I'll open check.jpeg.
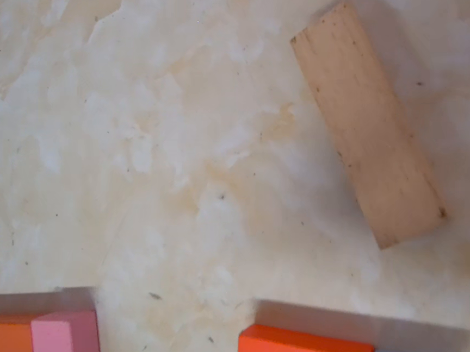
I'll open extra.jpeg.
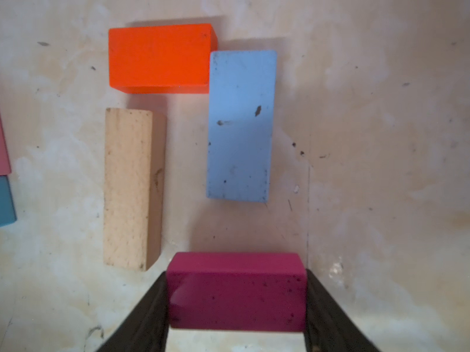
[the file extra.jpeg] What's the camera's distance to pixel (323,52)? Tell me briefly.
Depth: 9.3 centimetres.
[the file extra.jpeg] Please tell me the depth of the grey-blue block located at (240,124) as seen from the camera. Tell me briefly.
Approximately 8.7 centimetres.
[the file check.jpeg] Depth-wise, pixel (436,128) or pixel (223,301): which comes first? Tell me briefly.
Pixel (436,128), I think.
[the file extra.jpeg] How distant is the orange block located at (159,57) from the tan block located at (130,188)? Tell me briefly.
approx 6.0 centimetres
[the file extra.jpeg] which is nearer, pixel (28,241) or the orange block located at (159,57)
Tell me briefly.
Going with the orange block located at (159,57).
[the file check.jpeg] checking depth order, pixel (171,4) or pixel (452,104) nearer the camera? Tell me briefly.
Closer: pixel (452,104)
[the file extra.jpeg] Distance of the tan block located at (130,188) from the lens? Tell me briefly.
Close to 9.7 centimetres.
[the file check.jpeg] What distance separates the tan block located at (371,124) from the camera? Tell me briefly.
The camera is 11.2 centimetres from the tan block located at (371,124).
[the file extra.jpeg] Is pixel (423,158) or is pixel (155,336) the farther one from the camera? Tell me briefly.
Pixel (423,158) is deeper.
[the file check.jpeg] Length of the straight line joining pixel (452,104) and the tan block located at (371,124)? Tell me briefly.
Looks like 2.9 centimetres.
